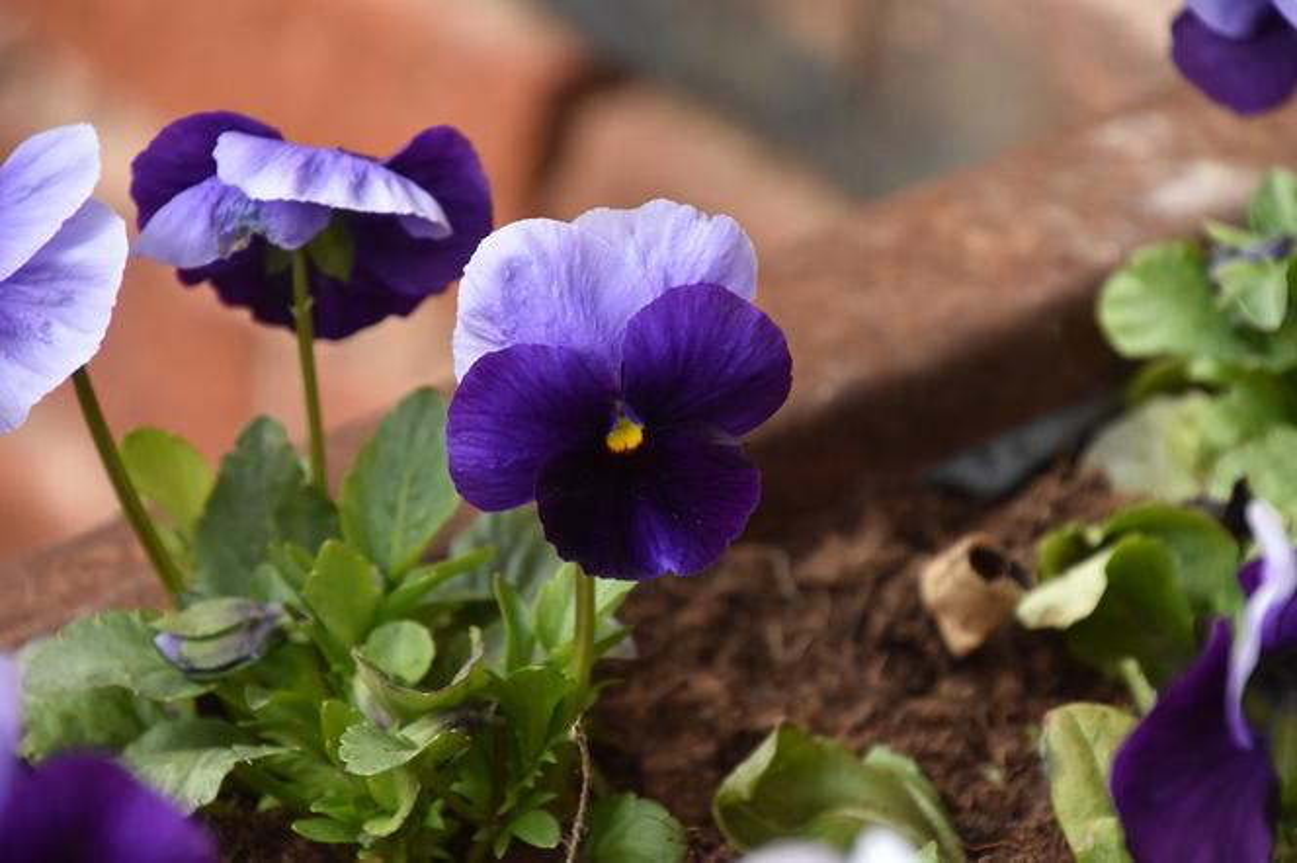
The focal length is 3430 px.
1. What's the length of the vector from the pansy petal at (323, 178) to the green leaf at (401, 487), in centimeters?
about 7.5 cm
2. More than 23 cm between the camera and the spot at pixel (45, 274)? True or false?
true
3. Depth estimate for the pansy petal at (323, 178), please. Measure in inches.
about 17.5 in
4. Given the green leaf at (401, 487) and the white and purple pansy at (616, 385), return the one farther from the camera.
the green leaf
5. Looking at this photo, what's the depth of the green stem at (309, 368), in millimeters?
about 491 mm
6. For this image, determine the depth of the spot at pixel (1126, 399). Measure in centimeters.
about 62.4 cm
